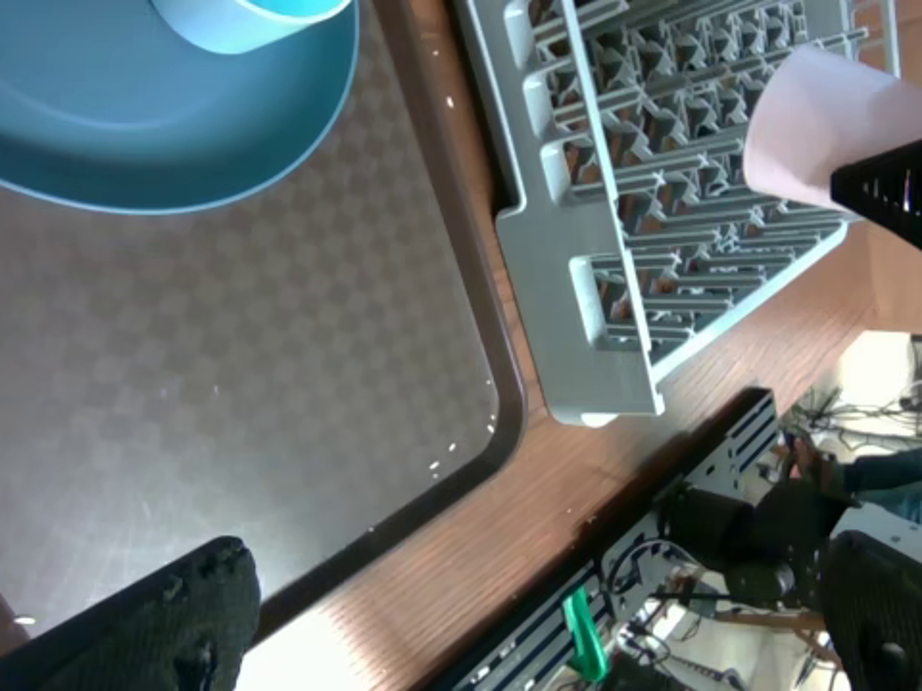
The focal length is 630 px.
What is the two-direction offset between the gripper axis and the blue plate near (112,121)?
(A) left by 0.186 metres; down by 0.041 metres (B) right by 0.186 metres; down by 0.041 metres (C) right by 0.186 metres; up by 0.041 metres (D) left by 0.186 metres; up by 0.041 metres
D

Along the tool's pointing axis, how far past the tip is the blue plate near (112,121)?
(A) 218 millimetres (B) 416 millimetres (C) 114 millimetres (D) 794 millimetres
A

